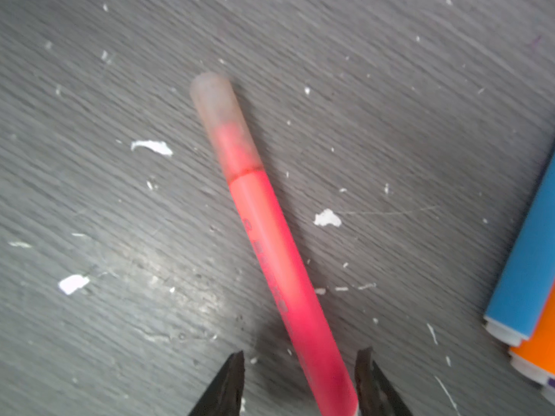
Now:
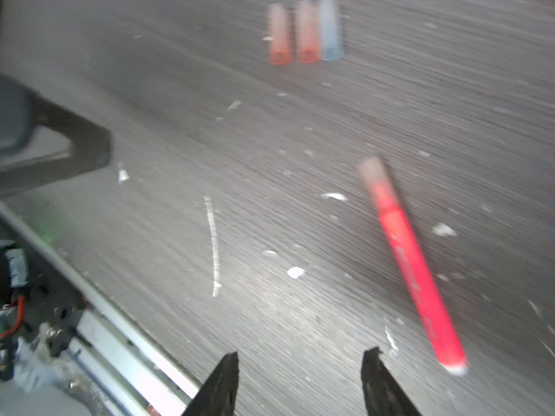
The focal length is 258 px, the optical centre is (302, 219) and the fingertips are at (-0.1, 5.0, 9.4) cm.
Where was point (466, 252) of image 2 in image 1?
[356, 254]
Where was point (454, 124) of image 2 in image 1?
[353, 49]
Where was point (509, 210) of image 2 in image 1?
[413, 193]
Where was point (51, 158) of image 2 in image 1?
out of view
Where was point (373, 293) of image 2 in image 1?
[212, 317]
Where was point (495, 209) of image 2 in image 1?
[397, 191]
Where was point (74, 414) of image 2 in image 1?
out of view
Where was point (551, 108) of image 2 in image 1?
[477, 50]
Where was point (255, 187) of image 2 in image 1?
out of view
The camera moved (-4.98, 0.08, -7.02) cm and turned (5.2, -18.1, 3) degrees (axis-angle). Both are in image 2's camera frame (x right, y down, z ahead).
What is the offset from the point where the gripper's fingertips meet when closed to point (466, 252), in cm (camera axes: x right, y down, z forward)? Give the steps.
In image 1: (356, 254)
Lens distortion: small
Without the rotation = (356, 254) rotated by (-5.2, 18.1, -3) degrees = (455, 279)
Shift in y = 279 - 252 = 27 px
Pixels from centre = 279 - 219 = 60 px
Depth = (focal length * move down - pixels from centre * move ahead) / shift = (258 * 0.08 - 60 * (-7.02)) / 27 = (20.64 - (-421.2)) / 27 = 441.84 / 27 = 16.4 cm
Right of the camera ≈ 10.6 cm
Down from the camera ≈ 2.0 cm
Offset = (right, down, depth) - fingertips = (10.6, 2.0, 16.4) - (-0.1, 5.0, 9.4) = (10.7, -3.0, 7.0) cm
Is that point where the fingertips would close? no
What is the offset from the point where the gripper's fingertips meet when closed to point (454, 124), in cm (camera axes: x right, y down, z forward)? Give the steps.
In image 1: (353, 49)
Lens distortion: small
Without the rotation = (353, 49) rotated by (-5.2, 18.1, -3) degrees = (431, 59)
Shift in y = 59 - 124 = -65 px
Pixels from centre = 59 - 219 = -160 px
Depth = (focal length * move down - pixels from centre * move ahead) / shift = (258 * 0.08 - (-160) * (-7.02)) / (-65) = (20.64 - 1123.2) / (-65) = -1102.56 / (-65) = 17.0 cm
Right of the camera ≈ 10.2 cm
Down from the camera ≈ -5.8 cm
Offset = (right, down, depth) - fingertips = (10.2, -5.8, 17.0) - (-0.1, 5.0, 9.4) = (10.3, -10.8, 7.6) cm
Is that point where the fingertips would close? no
